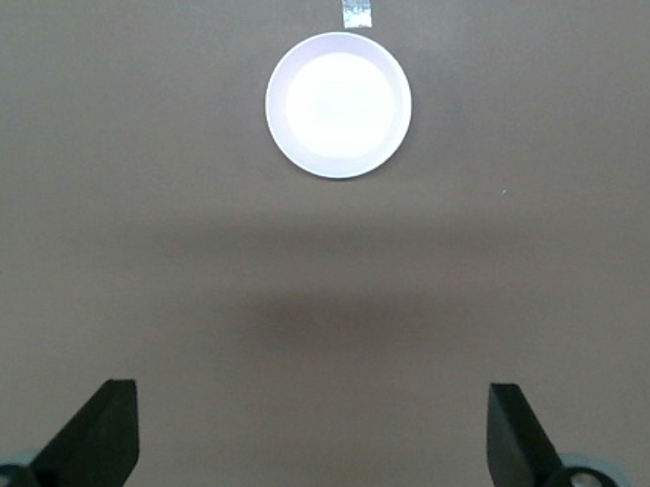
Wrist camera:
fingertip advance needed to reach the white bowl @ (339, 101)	369 mm
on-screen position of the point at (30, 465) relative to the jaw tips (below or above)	below
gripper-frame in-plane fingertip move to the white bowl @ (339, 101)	left: 2 mm, up: 91 mm
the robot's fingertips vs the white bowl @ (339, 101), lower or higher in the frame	lower
